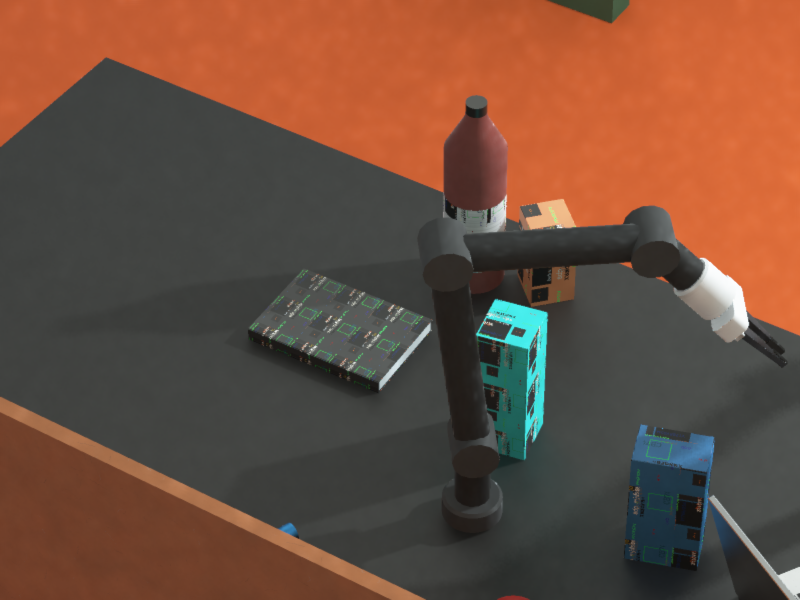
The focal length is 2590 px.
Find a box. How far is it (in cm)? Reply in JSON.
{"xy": [668, 497], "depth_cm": 321.1}
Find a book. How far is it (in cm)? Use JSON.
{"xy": [340, 330], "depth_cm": 359.2}
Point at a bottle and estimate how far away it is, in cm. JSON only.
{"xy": [476, 180], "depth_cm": 353.5}
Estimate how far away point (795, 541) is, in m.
3.325
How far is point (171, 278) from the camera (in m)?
3.705
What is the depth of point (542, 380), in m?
3.418
